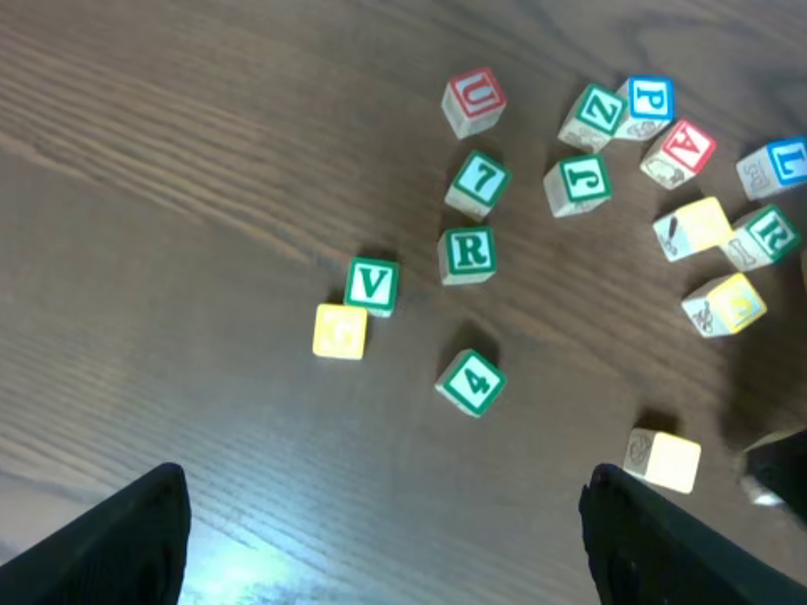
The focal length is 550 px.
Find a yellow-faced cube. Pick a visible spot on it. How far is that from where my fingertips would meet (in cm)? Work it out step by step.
Where the fingertips would meet: at (376, 496), depth ≈ 9.5 cm
Yellow-faced cube: at (338, 320), depth ≈ 33.2 cm
Forward = object depth − fingertip depth = 33.2 − 9.5 = 23.7 cm
Right of the fingertips ≈ -2.5 cm
Down from the fingertips ≈ -2.3 cm
Total distance = √(forward² + right² + down²) = √(23.7² + (-2.5)² + (-2.3)²) = 23.9 cm
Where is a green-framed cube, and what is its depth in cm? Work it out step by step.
Position in the image: (372, 283)
Opposite edges: (346, 282), (396, 291)
Size in the image = √((396 − 346)² + (291 − 282)²) = 51 px
Physical size ≈ 3.1 cm
Distance = focal length × physical size ÷ size in the image = 550 × 3.1 ÷ 51 = 33.4 cm
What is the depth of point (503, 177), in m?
0.350
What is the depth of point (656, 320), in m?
0.373
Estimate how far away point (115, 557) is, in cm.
7.2
